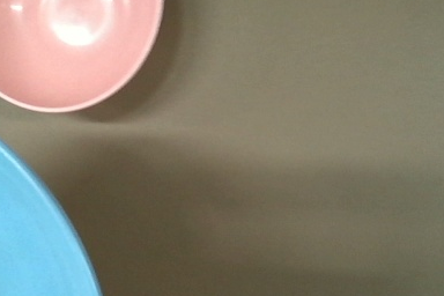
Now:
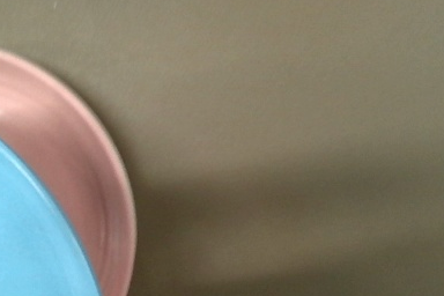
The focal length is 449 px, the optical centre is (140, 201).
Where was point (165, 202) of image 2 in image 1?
out of view
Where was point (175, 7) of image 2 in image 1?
out of view
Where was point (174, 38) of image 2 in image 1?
out of view
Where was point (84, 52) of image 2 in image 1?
out of view
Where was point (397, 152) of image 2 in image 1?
hidden
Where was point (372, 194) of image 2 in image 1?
hidden
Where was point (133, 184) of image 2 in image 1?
out of view
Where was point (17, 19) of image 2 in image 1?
out of view
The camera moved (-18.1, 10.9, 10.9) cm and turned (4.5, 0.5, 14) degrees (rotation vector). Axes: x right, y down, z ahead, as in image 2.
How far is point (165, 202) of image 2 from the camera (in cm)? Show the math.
Match in image 1: out of view, so can't triangulate
Depth: about 26.1 cm
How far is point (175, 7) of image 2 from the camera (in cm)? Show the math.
Match in image 1: out of view, so can't triangulate
Depth: about 24.4 cm
